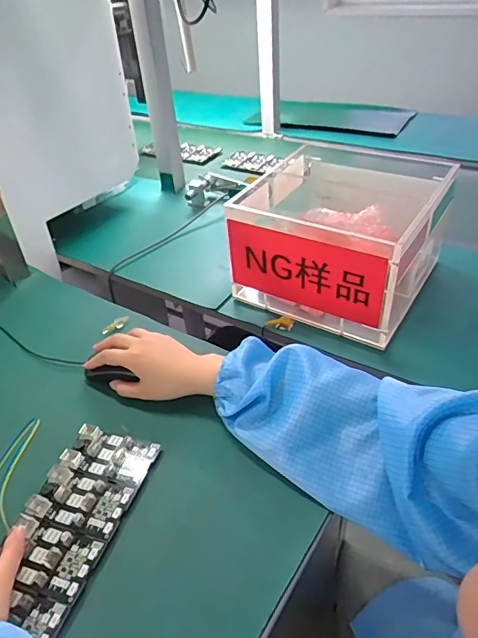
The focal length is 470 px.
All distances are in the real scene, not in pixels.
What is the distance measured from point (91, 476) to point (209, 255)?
1.548 ft

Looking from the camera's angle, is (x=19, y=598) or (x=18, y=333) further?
(x=18, y=333)

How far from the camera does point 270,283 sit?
703 mm

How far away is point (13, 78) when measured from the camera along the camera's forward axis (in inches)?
30.25

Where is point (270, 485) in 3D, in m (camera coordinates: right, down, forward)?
(0.032, 0.168, 0.479)

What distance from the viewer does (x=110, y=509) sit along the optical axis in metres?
0.46

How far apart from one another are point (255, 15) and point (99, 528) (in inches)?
50.30

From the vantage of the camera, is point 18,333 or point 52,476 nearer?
point 52,476

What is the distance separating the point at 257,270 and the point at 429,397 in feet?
1.09

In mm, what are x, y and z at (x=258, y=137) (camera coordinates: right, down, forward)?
(55, -526, 1379)

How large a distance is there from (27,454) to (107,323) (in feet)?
0.74

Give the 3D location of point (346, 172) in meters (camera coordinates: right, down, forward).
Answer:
(0.181, -0.248, 0.811)

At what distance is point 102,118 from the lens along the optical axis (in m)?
0.92

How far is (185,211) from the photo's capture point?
1.01 metres

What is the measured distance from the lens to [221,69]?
1564 millimetres

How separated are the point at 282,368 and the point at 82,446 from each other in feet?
0.78

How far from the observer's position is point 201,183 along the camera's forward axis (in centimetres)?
102.8

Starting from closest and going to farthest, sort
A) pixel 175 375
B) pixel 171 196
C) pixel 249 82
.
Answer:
1. pixel 175 375
2. pixel 171 196
3. pixel 249 82

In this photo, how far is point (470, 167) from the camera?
3.486ft

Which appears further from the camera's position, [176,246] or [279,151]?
[279,151]

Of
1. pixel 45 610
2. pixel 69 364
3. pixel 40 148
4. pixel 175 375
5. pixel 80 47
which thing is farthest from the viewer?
pixel 40 148

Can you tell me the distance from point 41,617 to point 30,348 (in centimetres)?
36.7

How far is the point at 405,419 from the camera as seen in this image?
0.42 metres
